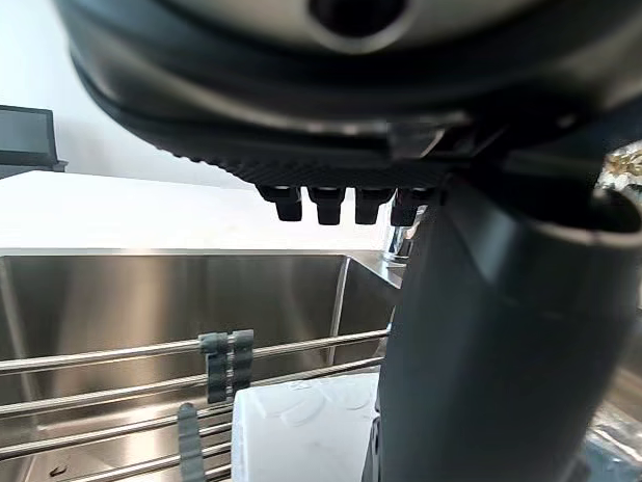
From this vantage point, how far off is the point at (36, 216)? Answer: Somewhere near 533 mm.
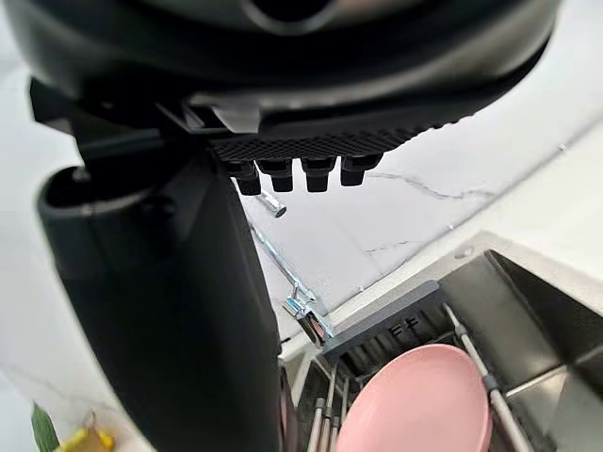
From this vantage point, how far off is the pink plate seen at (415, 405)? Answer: Somewhere near 316 mm.
